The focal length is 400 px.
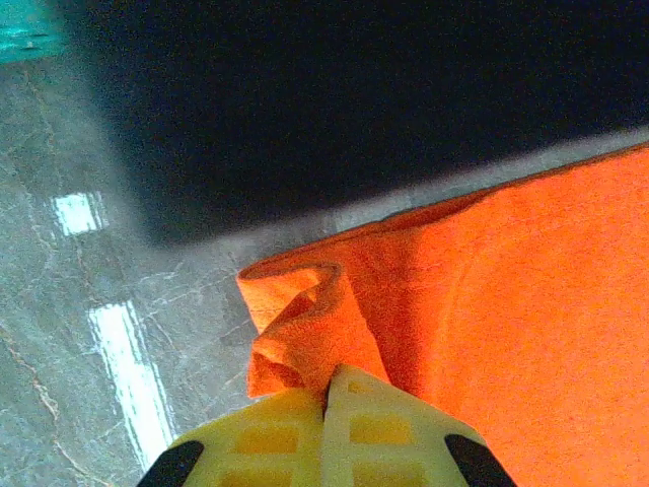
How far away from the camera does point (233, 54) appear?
124mm

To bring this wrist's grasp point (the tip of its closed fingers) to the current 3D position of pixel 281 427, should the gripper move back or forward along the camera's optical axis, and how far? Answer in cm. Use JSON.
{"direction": "back", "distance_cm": 2.3}

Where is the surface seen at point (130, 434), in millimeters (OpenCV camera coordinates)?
(-68, 68, 142)

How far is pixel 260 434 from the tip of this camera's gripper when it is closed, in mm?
25

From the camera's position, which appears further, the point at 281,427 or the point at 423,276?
the point at 423,276

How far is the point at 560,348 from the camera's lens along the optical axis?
0.14 m

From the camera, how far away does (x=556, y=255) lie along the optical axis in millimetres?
138

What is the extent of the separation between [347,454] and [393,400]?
0.02 metres

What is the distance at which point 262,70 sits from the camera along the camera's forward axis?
125 millimetres

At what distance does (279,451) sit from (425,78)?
0.375 feet

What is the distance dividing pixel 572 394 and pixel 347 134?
0.13m

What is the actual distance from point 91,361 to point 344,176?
0.354 feet

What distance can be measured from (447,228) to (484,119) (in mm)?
38

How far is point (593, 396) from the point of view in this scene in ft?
0.49

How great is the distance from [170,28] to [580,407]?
0.20 metres

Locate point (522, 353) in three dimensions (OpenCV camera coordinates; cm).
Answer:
(7.4, 4.0, 14.3)

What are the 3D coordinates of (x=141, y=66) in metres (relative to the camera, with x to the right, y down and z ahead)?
(-0.055, -0.055, 0.123)

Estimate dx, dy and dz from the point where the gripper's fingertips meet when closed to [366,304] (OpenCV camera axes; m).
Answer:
(0.014, -0.015, 0.039)

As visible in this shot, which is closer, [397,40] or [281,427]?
[281,427]

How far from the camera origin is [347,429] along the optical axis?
6.7cm

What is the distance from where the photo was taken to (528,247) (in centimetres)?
13.6

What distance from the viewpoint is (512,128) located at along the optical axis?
0.13 m

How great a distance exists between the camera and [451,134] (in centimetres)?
13.1

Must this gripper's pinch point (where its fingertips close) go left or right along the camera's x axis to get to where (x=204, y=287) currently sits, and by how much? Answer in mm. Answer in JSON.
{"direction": "left", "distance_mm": 40}

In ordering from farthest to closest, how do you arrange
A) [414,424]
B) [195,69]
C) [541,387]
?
[541,387] > [195,69] > [414,424]

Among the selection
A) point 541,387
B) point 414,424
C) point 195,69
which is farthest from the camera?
point 541,387

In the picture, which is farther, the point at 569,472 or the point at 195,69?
the point at 569,472
